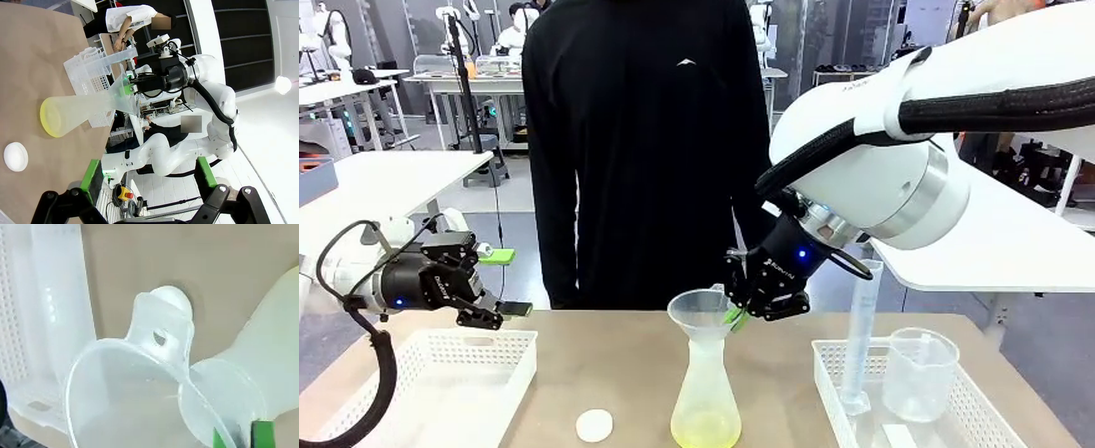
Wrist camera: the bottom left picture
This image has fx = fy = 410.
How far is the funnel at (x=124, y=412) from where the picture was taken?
The funnel at (x=124, y=412) has a depth from the camera of 18.4cm.

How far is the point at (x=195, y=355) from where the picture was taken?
The point at (x=195, y=355) has a depth from the camera of 41.4cm.

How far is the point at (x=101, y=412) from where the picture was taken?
The point at (x=101, y=412) has a depth from the camera of 18.2cm.

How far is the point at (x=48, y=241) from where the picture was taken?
The point at (x=48, y=241) has a depth from the camera of 44.2cm.

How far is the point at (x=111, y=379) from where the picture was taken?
The point at (x=111, y=379) has a depth from the camera of 17.7cm.

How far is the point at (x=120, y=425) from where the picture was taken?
The point at (x=120, y=425) has a depth from the camera of 18.4cm.

